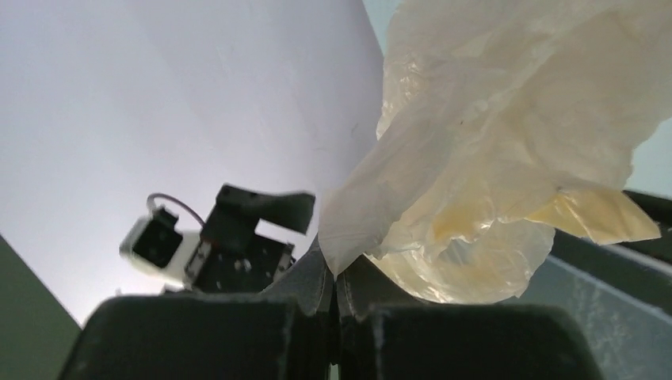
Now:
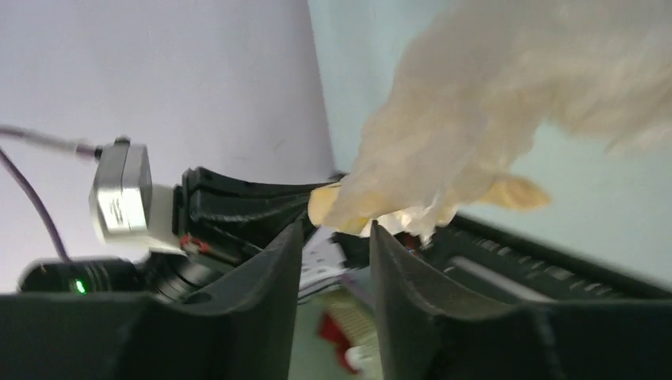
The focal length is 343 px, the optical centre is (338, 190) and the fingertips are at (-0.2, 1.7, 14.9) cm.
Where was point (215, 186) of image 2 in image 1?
[229, 200]
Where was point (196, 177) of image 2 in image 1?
[219, 194]
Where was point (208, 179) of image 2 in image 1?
[225, 194]
